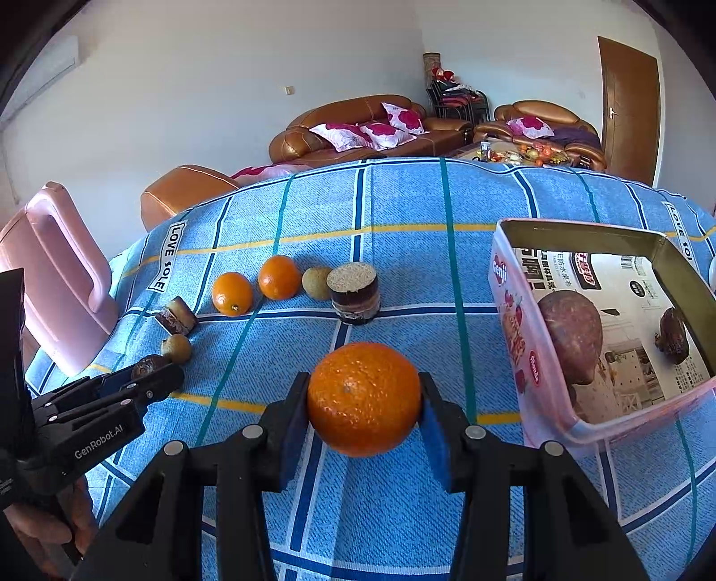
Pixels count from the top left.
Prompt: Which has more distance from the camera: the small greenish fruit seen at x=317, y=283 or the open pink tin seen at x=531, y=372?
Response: small greenish fruit

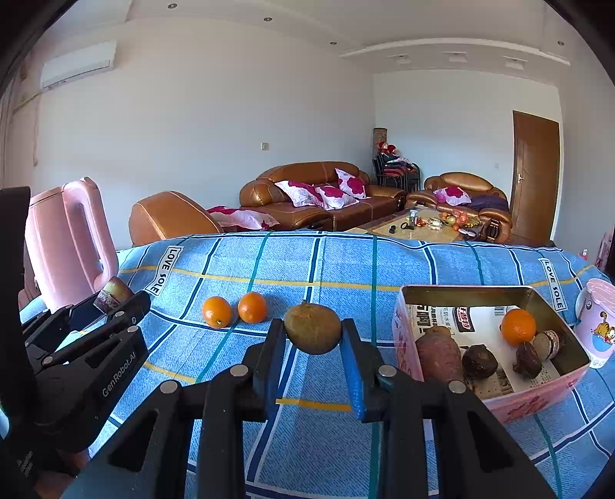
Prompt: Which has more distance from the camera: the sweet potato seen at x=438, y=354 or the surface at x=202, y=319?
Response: surface at x=202, y=319

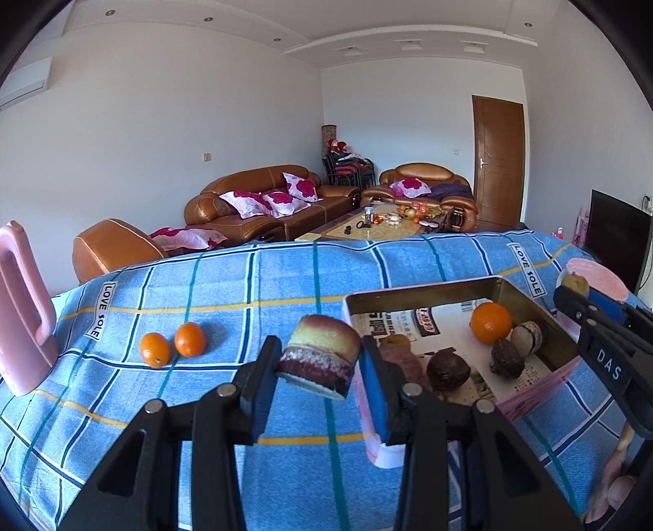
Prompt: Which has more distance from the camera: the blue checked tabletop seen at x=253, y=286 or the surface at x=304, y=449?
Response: blue checked tabletop seen at x=253, y=286

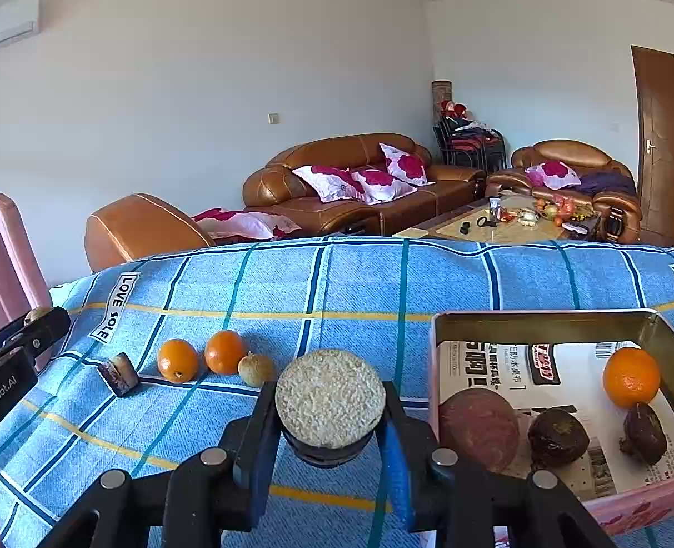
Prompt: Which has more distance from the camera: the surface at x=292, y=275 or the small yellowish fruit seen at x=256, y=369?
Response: surface at x=292, y=275

